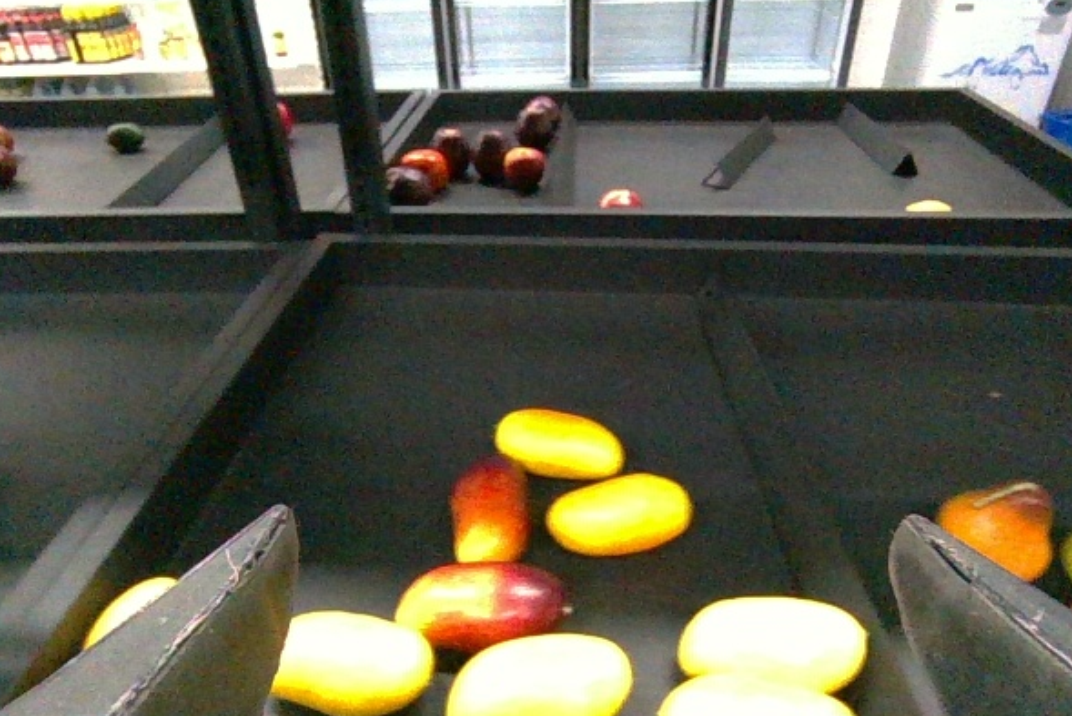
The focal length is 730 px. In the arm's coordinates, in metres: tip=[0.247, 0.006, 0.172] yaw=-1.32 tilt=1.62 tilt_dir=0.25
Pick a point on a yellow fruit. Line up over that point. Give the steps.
Yellow fruit: at (546, 689)
Spot straight below the gripper: below the picture
Offset right in the picture ≈ -0.011 m
Offset up in the picture ≈ 0.221 m
Picture right, in the arm's axes = (cos(yaw), sin(yaw)) = (cos(-1.32), sin(-1.32)) = (0.248, -0.969)
Picture up, in the arm's axes = (-sin(yaw), cos(yaw)) = (0.969, 0.248)
Move = offset right × picture right + offset up × picture up = -0.011 × (0.248, -0.969) + 0.221 × (0.969, 0.248) = (0.211, 0.065) m
New position = tip + move = (0.247, 0.006) + (0.211, 0.065) = (0.458, 0.071) m
Distance to move = √(0.211² + 0.065²) = 0.221 m
Lined up to begin with (within 0.02 m)? 0.221 ≥ 0.02, so no
